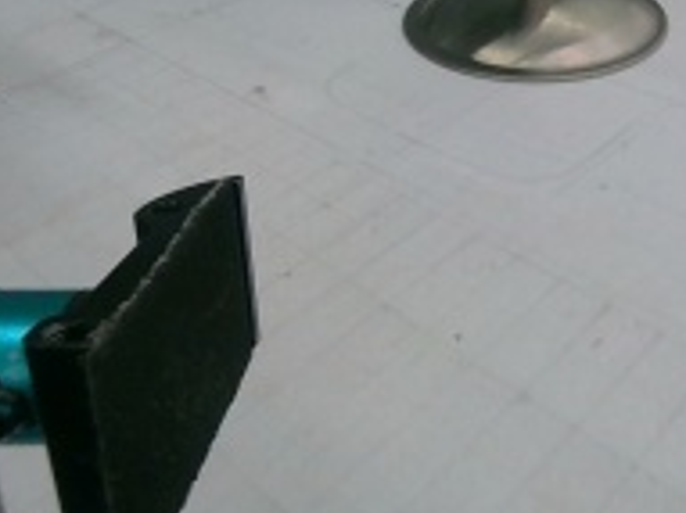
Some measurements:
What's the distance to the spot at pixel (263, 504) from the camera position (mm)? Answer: 219 millimeters.
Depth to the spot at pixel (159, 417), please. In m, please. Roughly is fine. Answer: The depth is 0.08 meters.
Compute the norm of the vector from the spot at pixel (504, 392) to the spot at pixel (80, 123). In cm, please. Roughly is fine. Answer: Roughly 25 centimeters in a straight line.
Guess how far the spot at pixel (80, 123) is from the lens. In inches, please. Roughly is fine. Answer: Roughly 15 inches.
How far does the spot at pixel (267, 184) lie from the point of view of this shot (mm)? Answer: It's roughly 330 millimeters from the lens.
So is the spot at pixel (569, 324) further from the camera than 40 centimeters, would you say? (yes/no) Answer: No
